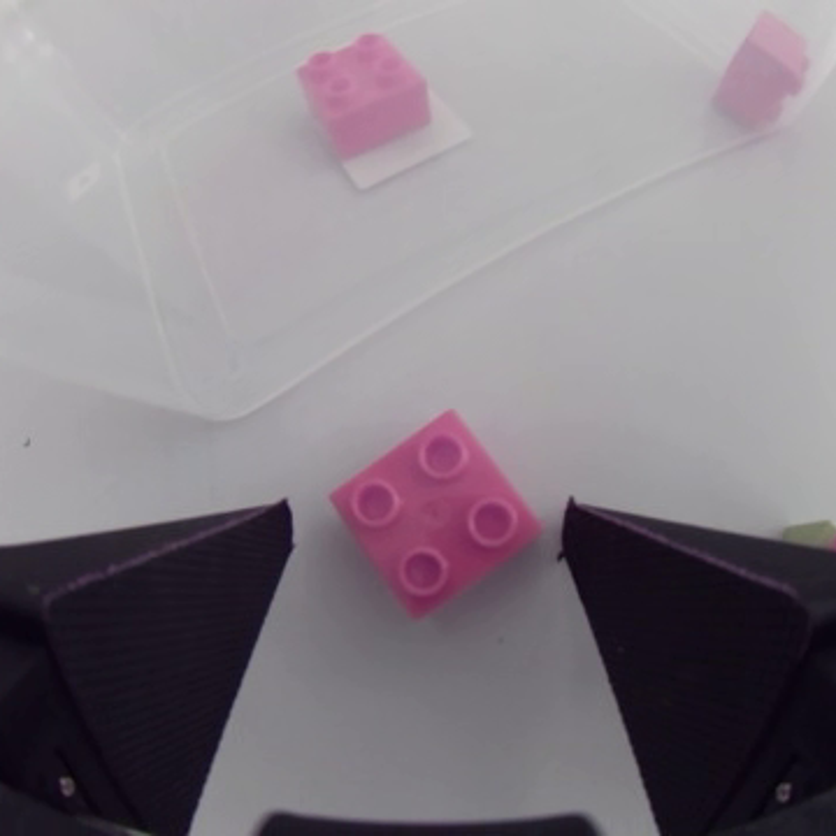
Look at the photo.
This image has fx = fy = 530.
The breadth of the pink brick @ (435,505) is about 3.0 centimetres.
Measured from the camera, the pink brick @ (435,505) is 9.8 centimetres away.
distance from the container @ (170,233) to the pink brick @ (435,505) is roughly 12.3 centimetres
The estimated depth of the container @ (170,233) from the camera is 15.3 centimetres.
